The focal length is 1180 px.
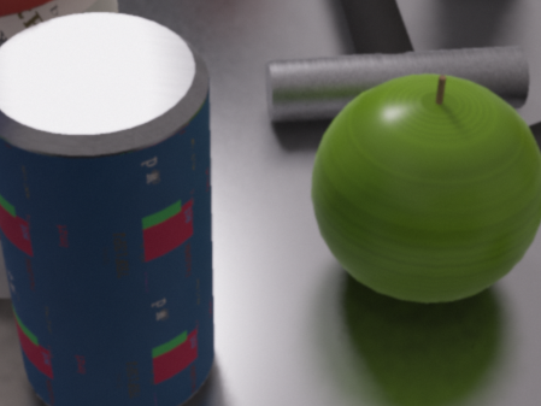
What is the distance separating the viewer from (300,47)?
55.4 cm

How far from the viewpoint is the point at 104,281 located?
0.337 meters

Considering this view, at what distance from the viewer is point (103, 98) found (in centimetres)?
31.8

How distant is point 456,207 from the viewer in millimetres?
381

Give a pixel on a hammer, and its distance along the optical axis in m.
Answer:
(376,41), 0.516 m

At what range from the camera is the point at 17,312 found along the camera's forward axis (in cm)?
36.9

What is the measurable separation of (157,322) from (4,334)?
0.283 feet

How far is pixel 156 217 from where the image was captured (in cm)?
32.8

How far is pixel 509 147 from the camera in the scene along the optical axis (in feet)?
1.280

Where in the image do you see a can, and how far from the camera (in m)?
(104, 212), 0.320 m

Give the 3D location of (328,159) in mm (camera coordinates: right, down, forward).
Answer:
(20, -15, 404)

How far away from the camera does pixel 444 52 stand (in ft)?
1.661

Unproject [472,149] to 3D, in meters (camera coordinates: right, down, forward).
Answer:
(0.066, -0.017, 0.385)
